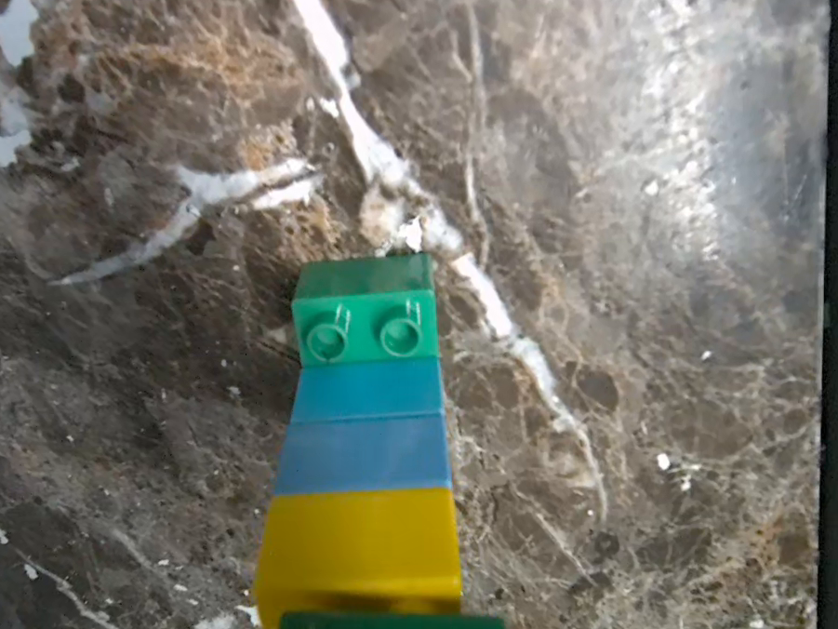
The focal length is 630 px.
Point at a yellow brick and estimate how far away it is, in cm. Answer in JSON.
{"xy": [365, 550], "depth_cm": 9.7}
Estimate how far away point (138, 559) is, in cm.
20.3
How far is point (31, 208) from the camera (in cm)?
14.9
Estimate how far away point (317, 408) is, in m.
0.12
